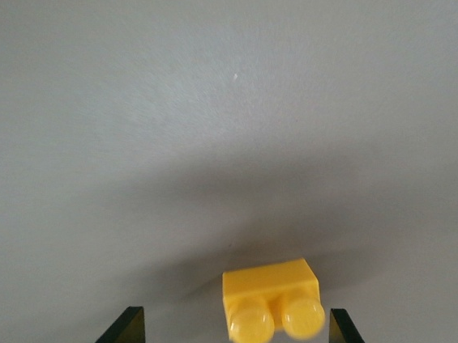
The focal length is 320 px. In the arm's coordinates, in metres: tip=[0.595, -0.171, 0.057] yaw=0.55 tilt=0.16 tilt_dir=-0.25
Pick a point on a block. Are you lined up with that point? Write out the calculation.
Block: pixel (268, 298)
Going straight down, the gripper lands at: (233, 262)
Offset right in the image ≈ 0.021 m
Offset up in the image ≈ -0.009 m
Image right, in the arm's axes = (cos(yaw), sin(yaw)) = (cos(0.55), sin(0.55)) = (0.853, 0.523)
Image up, in the arm's axes = (-sin(yaw), cos(yaw)) = (-0.523, 0.853)
Move = offset right × image right + offset up × image up = 0.021 × (0.853, 0.523) + (-0.009) × (-0.523, 0.853) = (0.023, 0.003) m
New position = tip + move = (0.595, -0.171) + (0.023, 0.003) = (0.618, -0.168) m
Length of the move = √(0.023² + 0.003²) = 0.023 m
Lined up (within 0.02 m)? 0.023 ≥ 0.02, so no
